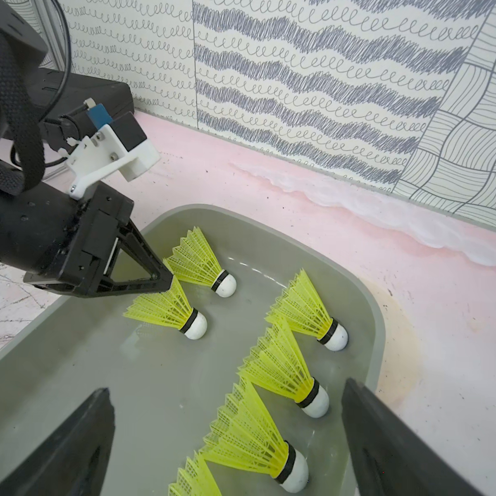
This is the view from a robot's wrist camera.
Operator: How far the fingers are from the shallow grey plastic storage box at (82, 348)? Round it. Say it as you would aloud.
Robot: twenty-four centimetres
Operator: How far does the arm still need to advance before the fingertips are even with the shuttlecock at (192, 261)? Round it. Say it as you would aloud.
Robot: twenty centimetres
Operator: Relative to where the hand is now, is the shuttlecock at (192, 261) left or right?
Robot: left
